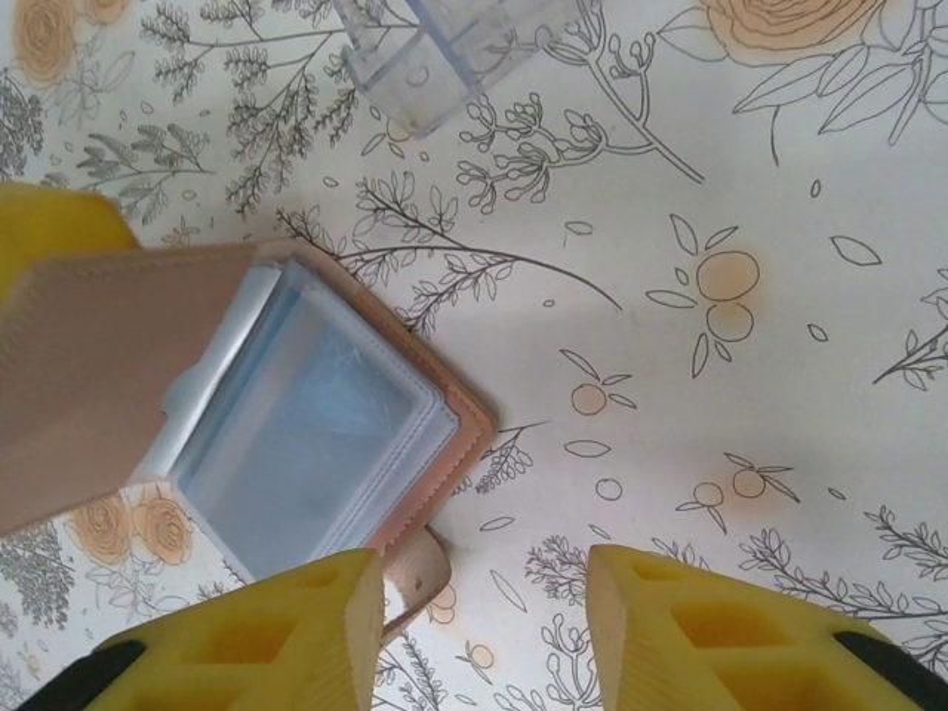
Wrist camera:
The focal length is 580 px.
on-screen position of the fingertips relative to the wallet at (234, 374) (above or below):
below
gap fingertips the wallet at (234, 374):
11.8 centimeters
